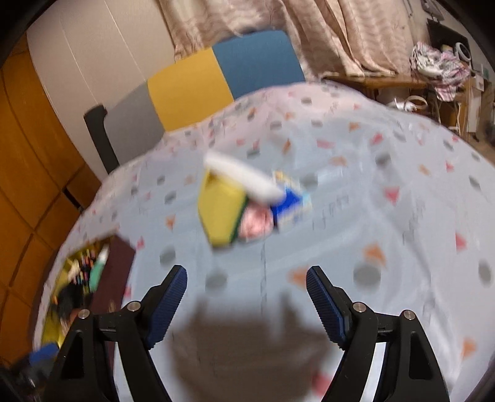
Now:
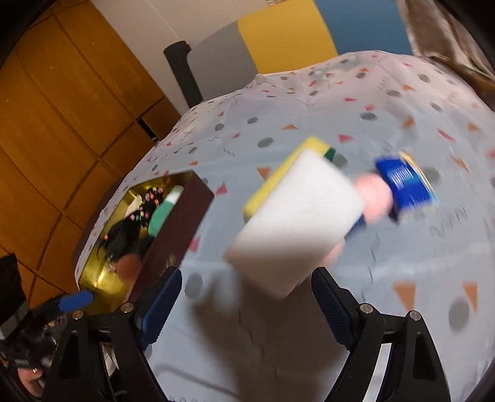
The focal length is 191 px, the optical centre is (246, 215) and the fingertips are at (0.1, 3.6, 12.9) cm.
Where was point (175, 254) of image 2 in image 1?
[114, 301]
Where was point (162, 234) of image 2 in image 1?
[100, 288]
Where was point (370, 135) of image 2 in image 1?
[254, 168]
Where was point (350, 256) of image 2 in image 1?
[240, 267]
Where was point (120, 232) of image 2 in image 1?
[67, 294]
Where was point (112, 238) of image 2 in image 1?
[61, 301]
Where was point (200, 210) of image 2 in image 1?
[127, 263]
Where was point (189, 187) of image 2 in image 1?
[115, 248]
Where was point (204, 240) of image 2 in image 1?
[135, 286]
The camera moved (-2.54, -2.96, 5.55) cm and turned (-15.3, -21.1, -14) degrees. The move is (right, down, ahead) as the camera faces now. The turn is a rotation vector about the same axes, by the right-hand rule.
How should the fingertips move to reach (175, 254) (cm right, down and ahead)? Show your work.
Match in image 1: (114, 301)
Lens distortion: too large to triangulate
Depth by eye ≈ 23.0 cm
Right of the camera ≈ -9.1 cm
Down from the camera ≈ 5.0 cm
From the fingertips = (right, down, depth) − fingertips = (-9.1, 5.0, 23.0) − (0.1, 3.6, 12.9) = (-9.2, 1.4, 10.1) cm
Between the fingers? no
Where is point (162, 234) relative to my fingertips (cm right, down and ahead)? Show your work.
Match in image 1: (100, 288)
Lens distortion: too large to triangulate
Depth by eye ≈ 21.3 cm
Right of the camera ≈ -10.0 cm
Down from the camera ≈ 2.2 cm
From the fingertips = (right, down, depth) − fingertips = (-10.0, 2.2, 21.3) − (0.1, 3.6, 12.9) = (-10.1, -1.4, 8.4) cm
Between the fingers? no
